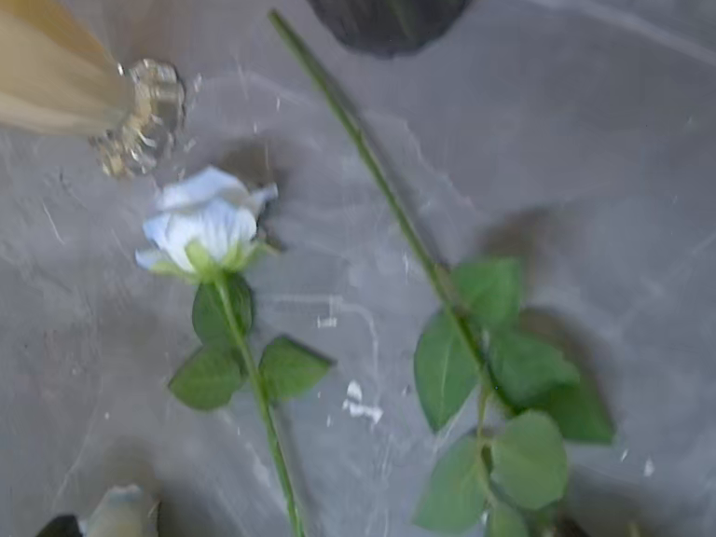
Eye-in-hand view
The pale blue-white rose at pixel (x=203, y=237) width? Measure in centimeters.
~6.3 cm.
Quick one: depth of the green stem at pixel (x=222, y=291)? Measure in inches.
~15.3 in.
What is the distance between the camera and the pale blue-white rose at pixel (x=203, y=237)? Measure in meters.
~0.363 m.
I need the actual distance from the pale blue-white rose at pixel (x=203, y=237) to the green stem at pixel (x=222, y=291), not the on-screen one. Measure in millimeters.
~42 mm.
